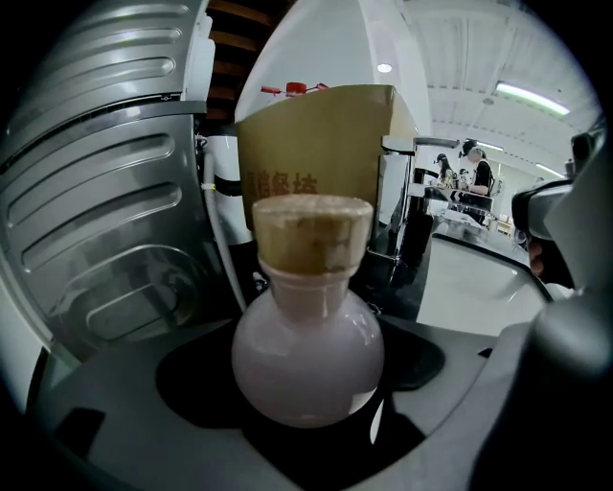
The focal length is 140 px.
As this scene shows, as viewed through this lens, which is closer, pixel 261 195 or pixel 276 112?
pixel 276 112

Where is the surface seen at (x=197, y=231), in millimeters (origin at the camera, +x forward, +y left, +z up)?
(263, 232, 31)

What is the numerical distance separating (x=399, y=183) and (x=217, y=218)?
34.7cm

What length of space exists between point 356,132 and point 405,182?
0.452 feet

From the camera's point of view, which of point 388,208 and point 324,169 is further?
point 324,169

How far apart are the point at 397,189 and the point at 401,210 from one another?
28mm

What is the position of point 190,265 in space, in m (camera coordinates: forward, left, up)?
(0.266, 0.258, -0.042)

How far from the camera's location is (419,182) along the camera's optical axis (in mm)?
191

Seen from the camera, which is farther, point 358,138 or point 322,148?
point 322,148

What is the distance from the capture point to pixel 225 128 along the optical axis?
676 millimetres

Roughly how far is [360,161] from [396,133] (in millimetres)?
93

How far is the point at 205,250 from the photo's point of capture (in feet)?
0.94

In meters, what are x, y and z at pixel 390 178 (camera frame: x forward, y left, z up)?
(0.162, -0.107, 0.087)

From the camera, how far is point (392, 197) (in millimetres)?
168

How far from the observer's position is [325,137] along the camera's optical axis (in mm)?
243

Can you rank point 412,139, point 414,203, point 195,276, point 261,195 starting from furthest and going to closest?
1. point 261,195
2. point 195,276
3. point 414,203
4. point 412,139

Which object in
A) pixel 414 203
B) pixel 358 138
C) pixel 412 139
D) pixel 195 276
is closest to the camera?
pixel 412 139

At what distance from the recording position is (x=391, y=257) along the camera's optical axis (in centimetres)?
19.8

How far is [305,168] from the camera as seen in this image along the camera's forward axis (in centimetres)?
30.0

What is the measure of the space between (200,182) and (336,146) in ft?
0.92

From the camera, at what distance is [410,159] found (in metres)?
0.14

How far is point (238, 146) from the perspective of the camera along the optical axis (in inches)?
18.17

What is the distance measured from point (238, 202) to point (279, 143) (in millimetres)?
661
